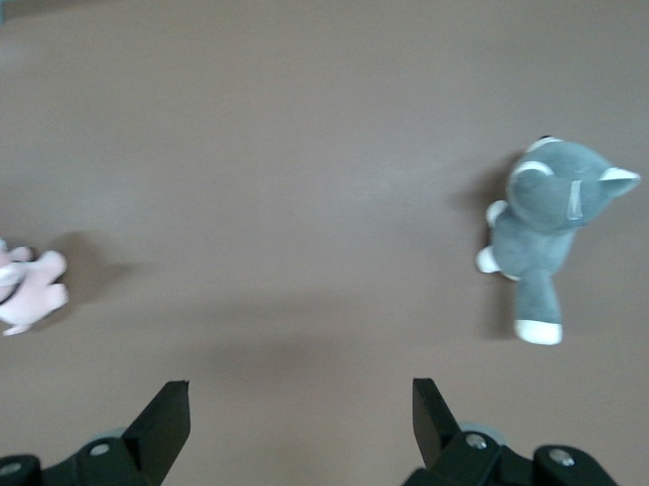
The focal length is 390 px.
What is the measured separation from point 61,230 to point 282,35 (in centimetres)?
48.2

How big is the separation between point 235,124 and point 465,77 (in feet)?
1.193

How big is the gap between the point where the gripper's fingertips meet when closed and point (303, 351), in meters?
0.481

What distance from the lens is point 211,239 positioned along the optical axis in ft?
2.073

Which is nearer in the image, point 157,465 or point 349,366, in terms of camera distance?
point 157,465

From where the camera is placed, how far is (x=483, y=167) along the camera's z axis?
600mm

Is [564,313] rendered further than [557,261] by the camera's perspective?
Yes

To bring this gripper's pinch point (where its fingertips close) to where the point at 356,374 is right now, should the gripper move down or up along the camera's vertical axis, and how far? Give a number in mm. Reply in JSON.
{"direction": "down", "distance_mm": 148}

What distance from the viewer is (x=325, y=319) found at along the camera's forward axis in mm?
626

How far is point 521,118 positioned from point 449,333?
348 millimetres

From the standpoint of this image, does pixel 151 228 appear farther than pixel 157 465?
Yes

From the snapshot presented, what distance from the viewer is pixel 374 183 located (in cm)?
61.2

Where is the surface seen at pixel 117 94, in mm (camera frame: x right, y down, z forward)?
(-341, -244, 632)

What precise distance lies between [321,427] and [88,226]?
507 millimetres

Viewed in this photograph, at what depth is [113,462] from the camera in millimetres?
98

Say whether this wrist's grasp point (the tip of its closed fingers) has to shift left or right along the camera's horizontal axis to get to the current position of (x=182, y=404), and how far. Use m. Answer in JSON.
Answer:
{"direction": "left", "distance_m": 0.044}

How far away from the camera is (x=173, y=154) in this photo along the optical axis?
630mm

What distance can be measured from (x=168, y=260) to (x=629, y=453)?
2.575 ft

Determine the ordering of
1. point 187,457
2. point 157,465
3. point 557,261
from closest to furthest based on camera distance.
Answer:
1. point 157,465
2. point 557,261
3. point 187,457

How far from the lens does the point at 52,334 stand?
0.656m

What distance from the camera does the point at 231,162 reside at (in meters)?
0.625

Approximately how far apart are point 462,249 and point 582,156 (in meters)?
0.209

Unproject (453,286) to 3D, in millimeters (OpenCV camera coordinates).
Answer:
(197, 65, 611)

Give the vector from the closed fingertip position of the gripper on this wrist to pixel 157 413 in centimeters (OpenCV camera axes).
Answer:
(-4.3, -0.6, -4.0)

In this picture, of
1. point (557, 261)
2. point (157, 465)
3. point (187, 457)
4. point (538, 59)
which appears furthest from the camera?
point (187, 457)

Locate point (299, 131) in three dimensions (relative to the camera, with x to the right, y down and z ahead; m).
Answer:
(-0.043, -0.178, 0.616)

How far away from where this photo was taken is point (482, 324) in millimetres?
611
